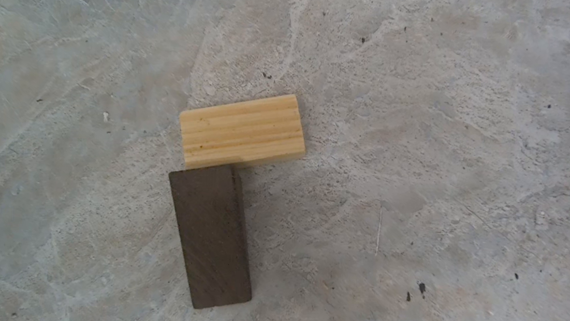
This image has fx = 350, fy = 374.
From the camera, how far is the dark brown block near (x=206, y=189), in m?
0.161 m from the camera.
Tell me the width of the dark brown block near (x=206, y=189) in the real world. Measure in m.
Maybe 0.030 m.
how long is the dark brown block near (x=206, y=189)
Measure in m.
Roughly 0.064 m.
